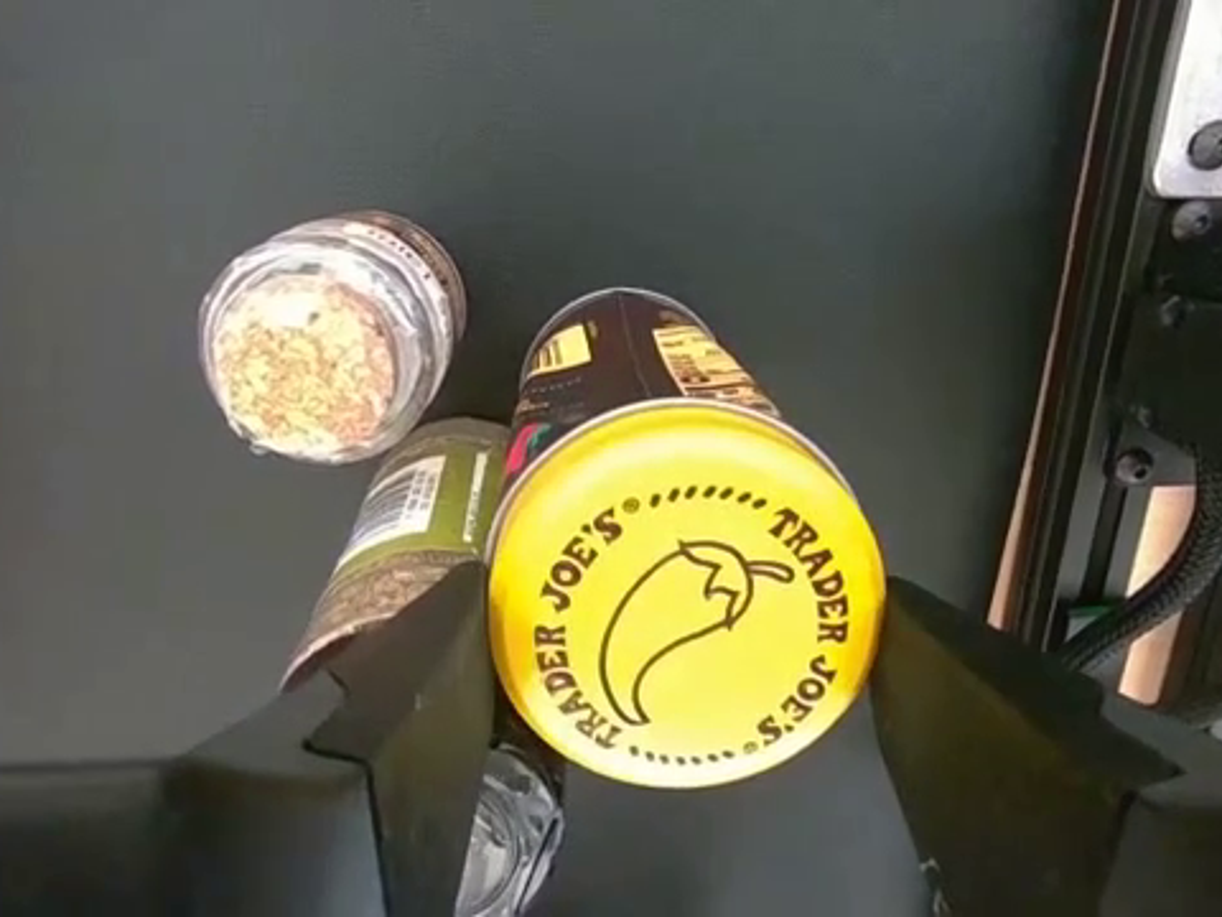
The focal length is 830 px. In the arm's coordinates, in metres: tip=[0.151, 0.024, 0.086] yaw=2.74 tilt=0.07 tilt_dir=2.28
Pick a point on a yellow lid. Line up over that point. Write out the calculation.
Yellow lid: at (691, 571)
Where the gripper would land: (696, 601)
Error right in the picture: about -0.003 m
Error up in the picture: about 0.010 m
Picture right, in the arm's axes = (cos(yaw), sin(yaw)) = (cos(2.74), sin(2.74)) = (-0.920, 0.391)
Picture up, in the arm's axes = (-sin(yaw), cos(yaw)) = (-0.391, -0.920)
Move = error right * picture right + error up * picture up = -0.003 * (-0.920, 0.391) + 0.010 * (-0.391, -0.920) = (-0.001, -0.010) m
Target = tip + move = (0.151, 0.024) + (-0.001, -0.010) = (0.150, 0.014) m
Length of the move = sqrt((-0.001)^2 + (-0.010)^2) = 0.010 m
Lined up before the move (within 0.02 m)? 0.010 < 0.02, so yes
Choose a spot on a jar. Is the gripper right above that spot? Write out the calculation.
Jar: at (334, 309)
Where the gripper would land: (696, 601)
Error right in the picture: about -0.055 m
Error up in the picture: about 0.031 m
Picture right, in the arm's axes = (cos(yaw), sin(yaw)) = (cos(2.74), sin(2.74)) = (-0.920, 0.391)
Picture up, in the arm's axes = (-sin(yaw), cos(yaw)) = (-0.391, -0.920)
Move = error right * picture right + error up * picture up = -0.055 * (-0.920, 0.391) + 0.031 * (-0.391, -0.920) = (0.038, -0.050) m
Target = tip + move = (0.151, 0.024) + (0.038, -0.050) = (0.189, -0.026) m
Length of the move = sqrt(0.038^2 + (-0.050)^2) = 0.063 m
Lined up (within 0.02 m)? 0.063 >= 0.02, so no
